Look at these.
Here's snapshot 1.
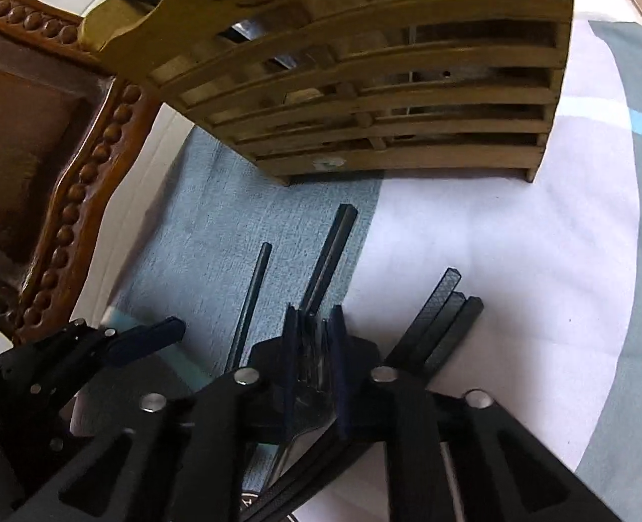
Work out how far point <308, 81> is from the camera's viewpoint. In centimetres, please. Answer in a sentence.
The camera depth at point <308, 81> is 7.9 centimeters.

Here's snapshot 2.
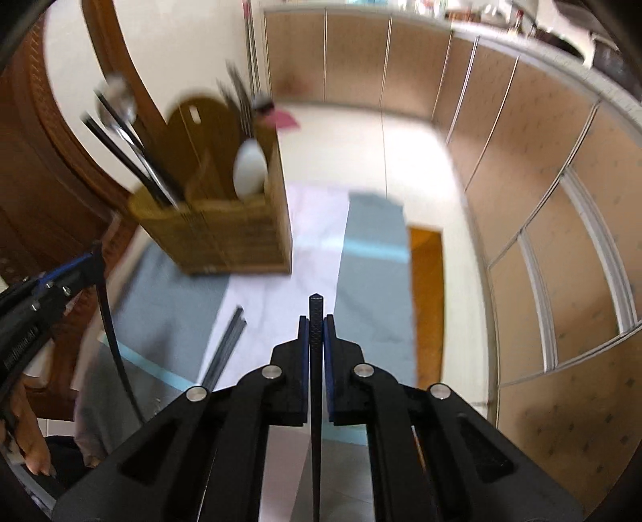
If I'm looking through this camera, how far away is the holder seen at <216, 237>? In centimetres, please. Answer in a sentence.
The depth of the holder seen at <216, 237> is 22.3 centimeters.

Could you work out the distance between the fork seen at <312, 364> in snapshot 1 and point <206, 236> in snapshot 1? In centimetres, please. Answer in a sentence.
The actual distance between the fork seen at <312, 364> in snapshot 1 and point <206, 236> in snapshot 1 is close to 9.5 centimeters.

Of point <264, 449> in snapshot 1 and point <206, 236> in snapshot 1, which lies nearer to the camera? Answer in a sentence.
Looking at point <264, 449> in snapshot 1 and point <206, 236> in snapshot 1, what sits nearer the lens is point <264, 449> in snapshot 1.

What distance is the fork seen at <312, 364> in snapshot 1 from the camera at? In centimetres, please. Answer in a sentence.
Relative to the camera, the fork seen at <312, 364> in snapshot 1 sits at a depth of 11.7 centimeters.

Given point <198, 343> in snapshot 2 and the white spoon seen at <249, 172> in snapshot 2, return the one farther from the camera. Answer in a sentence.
Looking at point <198, 343> in snapshot 2 and the white spoon seen at <249, 172> in snapshot 2, the one further back is point <198, 343> in snapshot 2.

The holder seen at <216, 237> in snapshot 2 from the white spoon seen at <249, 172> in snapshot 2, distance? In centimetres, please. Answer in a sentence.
The segment joining the holder seen at <216, 237> in snapshot 2 and the white spoon seen at <249, 172> in snapshot 2 has a length of 8.4 centimeters.

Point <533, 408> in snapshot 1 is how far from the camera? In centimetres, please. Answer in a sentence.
Point <533, 408> in snapshot 1 appears at a camera distance of 8.3 centimeters.

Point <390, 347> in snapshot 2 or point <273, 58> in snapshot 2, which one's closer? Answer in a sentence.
Of point <273, 58> in snapshot 2 and point <390, 347> in snapshot 2, nearest the camera position is point <390, 347> in snapshot 2.

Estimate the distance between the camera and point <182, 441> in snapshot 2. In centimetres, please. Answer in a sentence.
From the lens, point <182, 441> in snapshot 2 is about 4.4 centimeters away.

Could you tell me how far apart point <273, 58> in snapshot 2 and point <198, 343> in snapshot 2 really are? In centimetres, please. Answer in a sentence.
The actual distance between point <273, 58> in snapshot 2 and point <198, 343> in snapshot 2 is close to 172.5 centimeters.

